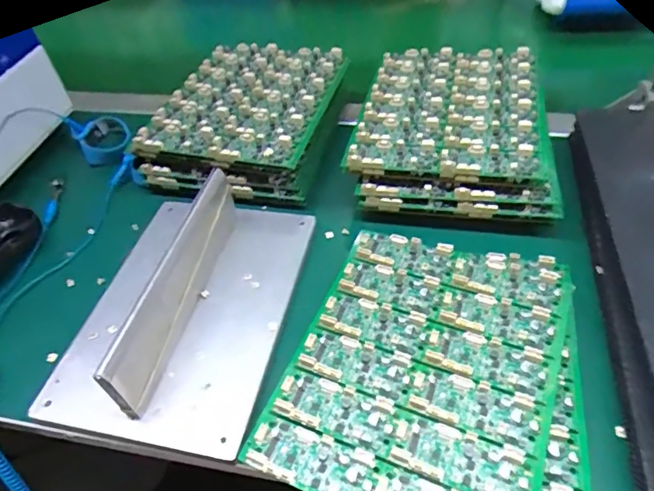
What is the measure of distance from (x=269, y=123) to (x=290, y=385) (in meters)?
0.228

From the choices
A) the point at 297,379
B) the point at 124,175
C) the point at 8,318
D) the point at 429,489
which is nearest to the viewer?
the point at 429,489

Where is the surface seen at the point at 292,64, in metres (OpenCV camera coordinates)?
(-0.035, -0.181, 0.488)

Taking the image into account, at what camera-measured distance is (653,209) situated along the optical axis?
13.50 inches

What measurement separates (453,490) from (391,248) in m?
0.171

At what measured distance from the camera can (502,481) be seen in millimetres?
253

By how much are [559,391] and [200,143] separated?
0.323 m

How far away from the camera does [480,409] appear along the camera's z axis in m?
0.280

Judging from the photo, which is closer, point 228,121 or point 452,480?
point 452,480

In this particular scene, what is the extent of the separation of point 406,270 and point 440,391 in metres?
0.093

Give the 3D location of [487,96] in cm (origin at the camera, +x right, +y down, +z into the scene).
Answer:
(13.8, -12.8, 41.9)

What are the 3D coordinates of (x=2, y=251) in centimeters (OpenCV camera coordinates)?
(-27.5, 0.5, 41.3)

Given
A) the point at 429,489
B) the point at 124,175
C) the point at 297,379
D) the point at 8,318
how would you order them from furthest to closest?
the point at 124,175
the point at 8,318
the point at 297,379
the point at 429,489

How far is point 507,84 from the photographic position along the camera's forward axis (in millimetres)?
427

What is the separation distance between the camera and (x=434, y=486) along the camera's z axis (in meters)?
0.255

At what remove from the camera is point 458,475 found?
25.7cm

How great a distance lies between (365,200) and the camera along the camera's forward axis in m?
0.394

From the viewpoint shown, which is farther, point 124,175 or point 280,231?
point 124,175

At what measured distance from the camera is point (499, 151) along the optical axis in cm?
36.7

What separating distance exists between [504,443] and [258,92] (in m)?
0.355

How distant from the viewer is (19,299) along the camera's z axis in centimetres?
38.1

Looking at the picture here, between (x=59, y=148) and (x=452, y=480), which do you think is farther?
(x=59, y=148)

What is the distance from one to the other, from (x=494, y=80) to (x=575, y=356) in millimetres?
254
